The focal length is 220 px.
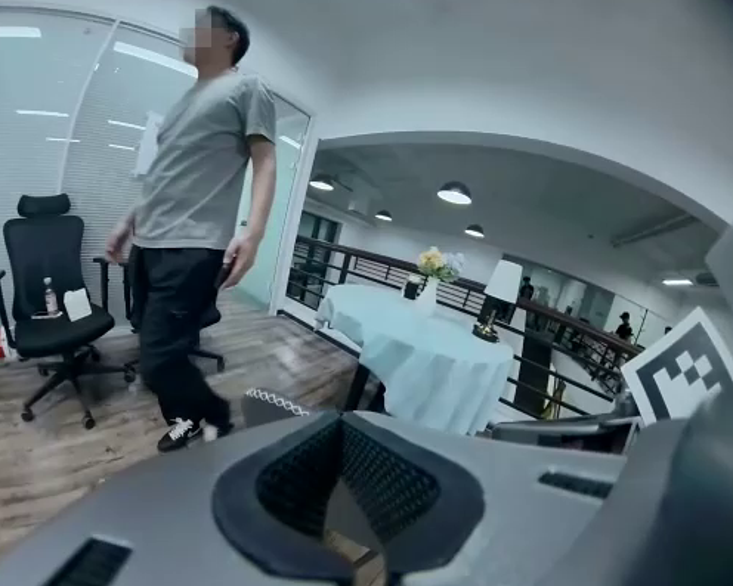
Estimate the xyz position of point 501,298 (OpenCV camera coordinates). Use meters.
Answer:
(0.631, 0.022, 0.978)

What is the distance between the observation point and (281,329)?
2.18m

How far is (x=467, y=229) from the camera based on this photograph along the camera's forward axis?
5.69 m

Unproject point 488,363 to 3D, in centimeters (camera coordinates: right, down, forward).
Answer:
(43.7, 24.5, 73.3)

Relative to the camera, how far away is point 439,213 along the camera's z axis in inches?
237.74

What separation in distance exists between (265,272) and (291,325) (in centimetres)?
71.9

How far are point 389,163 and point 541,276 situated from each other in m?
4.94

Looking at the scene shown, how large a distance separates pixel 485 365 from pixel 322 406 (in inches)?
39.21

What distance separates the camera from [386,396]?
735 mm

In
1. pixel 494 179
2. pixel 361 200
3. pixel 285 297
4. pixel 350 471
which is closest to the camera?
pixel 350 471

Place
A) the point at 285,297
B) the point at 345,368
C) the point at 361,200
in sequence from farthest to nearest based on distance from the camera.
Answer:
1. the point at 361,200
2. the point at 285,297
3. the point at 345,368

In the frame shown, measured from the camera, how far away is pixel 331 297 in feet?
3.25

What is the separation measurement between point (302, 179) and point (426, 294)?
6.403 ft

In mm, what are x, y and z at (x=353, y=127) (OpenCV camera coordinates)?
(-94, -1746, 2074)

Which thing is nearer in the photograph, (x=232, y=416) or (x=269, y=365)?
(x=232, y=416)

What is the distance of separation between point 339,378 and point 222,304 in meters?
1.71

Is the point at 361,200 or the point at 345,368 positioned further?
the point at 361,200

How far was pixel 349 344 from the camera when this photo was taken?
2.17 metres

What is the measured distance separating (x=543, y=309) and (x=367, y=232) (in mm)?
6089

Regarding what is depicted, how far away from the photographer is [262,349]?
1723 mm

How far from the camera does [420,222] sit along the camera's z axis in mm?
6230

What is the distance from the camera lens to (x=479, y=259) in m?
5.85
